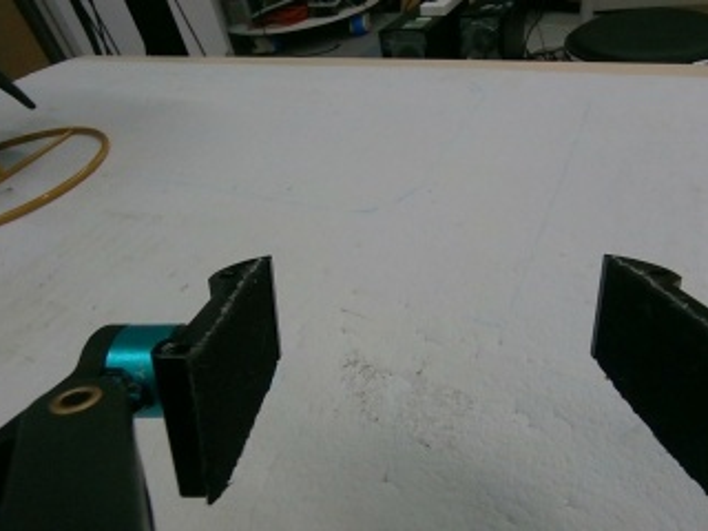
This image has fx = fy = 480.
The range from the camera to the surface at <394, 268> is 22.2 cm.
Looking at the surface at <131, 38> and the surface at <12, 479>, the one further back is the surface at <131, 38>.
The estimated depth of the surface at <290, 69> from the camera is 47.9 cm.
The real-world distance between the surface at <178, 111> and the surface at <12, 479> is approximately 43.4 cm.
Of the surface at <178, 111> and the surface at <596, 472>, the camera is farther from the surface at <178, 111>.
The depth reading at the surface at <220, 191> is 30.6 cm.
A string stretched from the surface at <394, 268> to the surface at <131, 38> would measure 133.8 cm.
